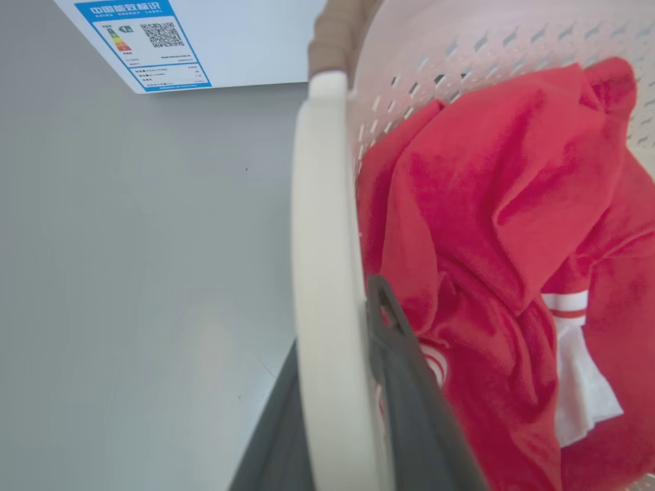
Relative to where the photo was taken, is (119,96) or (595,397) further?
(119,96)

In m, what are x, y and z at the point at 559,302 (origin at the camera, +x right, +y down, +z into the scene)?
(0.110, 0.027, 0.147)

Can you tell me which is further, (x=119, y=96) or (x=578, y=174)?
(x=119, y=96)

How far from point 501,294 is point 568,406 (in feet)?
0.21

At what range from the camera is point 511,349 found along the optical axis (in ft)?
0.45

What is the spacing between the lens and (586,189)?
134 mm

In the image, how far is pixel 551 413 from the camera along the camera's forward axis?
0.13 m

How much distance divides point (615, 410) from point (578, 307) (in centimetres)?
5.1

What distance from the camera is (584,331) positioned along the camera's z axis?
0.15m

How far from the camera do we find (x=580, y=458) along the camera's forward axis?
13.7 centimetres

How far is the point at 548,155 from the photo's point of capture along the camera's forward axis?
134 mm

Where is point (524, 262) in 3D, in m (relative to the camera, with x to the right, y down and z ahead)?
(0.083, 0.007, 0.134)

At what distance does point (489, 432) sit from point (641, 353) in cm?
8.0

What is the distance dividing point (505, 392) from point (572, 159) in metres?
0.11

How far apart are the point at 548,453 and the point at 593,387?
0.128 feet

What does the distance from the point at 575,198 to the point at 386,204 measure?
82 mm

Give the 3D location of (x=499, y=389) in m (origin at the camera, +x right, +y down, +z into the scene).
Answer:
(0.075, 0.063, 0.137)

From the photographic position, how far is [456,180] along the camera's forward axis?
14.1cm

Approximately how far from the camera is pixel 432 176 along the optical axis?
141mm

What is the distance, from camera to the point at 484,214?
0.14m
